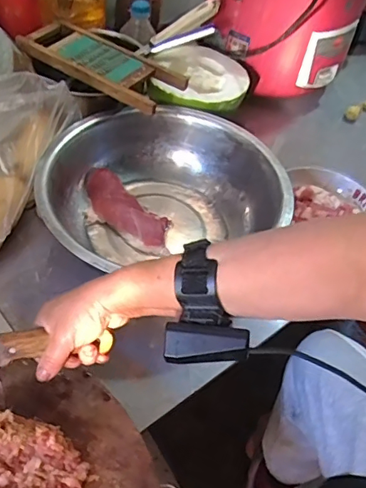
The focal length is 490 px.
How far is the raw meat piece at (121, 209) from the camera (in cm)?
75.7
